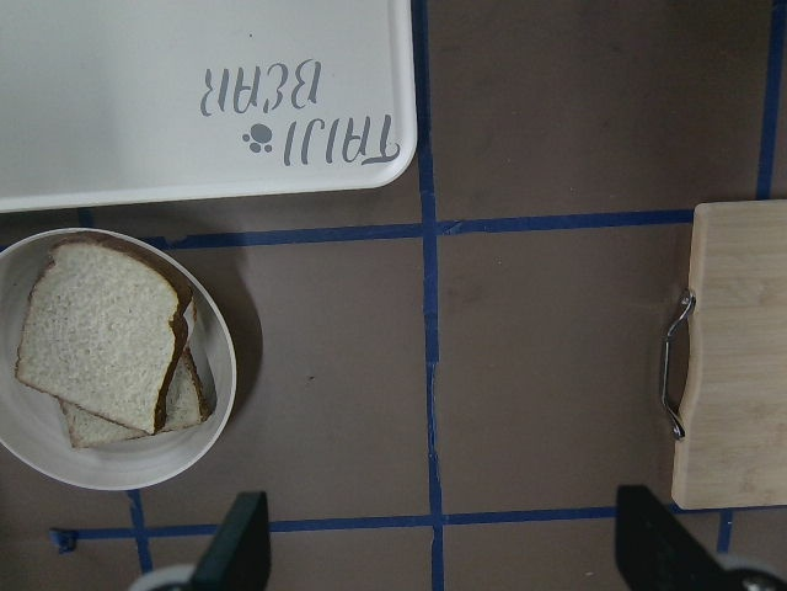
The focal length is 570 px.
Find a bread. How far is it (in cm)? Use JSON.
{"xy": [105, 331], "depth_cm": 38.8}
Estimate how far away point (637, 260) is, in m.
0.413
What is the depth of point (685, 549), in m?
0.114
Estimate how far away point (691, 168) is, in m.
0.397
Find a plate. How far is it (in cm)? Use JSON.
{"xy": [33, 434], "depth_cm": 42.6}
